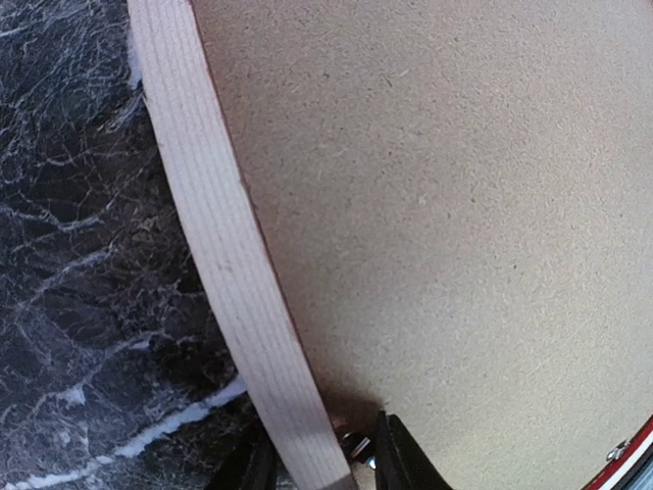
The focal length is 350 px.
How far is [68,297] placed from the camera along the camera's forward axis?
84mm

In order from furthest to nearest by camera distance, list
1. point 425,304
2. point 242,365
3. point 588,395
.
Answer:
point 588,395
point 425,304
point 242,365

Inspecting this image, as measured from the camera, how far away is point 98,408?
87 mm

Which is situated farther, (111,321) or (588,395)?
(588,395)

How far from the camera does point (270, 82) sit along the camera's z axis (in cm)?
8.5

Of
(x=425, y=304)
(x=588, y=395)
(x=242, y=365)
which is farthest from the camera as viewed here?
(x=588, y=395)

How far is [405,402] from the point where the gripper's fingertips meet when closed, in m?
0.027

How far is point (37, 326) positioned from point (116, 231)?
4.2cm

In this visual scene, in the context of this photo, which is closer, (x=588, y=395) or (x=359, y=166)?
(x=359, y=166)

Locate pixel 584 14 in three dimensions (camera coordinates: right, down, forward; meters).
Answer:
(0.124, -0.108, 0.104)

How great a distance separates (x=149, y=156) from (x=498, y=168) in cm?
10.3

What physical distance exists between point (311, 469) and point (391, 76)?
110 millimetres

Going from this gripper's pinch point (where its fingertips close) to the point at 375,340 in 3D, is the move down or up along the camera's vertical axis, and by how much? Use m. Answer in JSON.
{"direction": "up", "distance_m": 0.027}

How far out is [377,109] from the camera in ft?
0.296

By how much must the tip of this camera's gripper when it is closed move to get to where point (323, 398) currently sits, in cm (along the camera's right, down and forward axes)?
(-0.1, -1.1, 0.1)

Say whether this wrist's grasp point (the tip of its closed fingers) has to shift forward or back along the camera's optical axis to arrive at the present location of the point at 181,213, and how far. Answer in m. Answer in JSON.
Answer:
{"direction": "back", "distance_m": 0.022}

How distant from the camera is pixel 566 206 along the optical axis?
105 millimetres

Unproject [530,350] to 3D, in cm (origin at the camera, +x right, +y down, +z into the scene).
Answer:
(7.7, 3.8, 10.7)

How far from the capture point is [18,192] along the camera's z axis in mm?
78

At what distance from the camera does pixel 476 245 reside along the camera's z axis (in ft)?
0.322

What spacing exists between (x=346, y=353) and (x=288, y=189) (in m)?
0.047

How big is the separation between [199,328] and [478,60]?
11.9 cm

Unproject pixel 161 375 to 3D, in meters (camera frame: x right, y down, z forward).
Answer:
(-0.046, 0.038, 0.091)

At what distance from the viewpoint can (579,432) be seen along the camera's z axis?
0.399 feet

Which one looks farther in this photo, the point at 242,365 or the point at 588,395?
the point at 588,395

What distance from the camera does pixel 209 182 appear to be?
0.234 ft

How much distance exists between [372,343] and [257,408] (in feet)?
0.122
